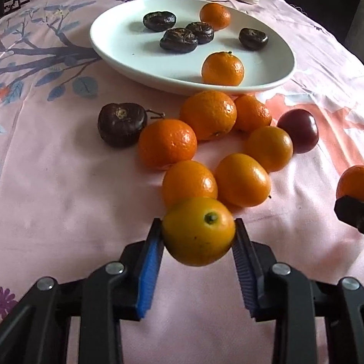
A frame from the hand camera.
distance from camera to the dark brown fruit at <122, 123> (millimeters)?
The depth is 170mm.
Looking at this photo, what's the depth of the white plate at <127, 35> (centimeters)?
Depth: 26.6cm.
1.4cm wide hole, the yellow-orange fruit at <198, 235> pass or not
nope
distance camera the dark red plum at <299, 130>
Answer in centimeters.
18.3cm, roughly.
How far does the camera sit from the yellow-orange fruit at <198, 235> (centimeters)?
Somewhere near 9.6cm.
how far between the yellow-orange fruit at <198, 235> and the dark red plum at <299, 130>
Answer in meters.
About 0.134m apart.
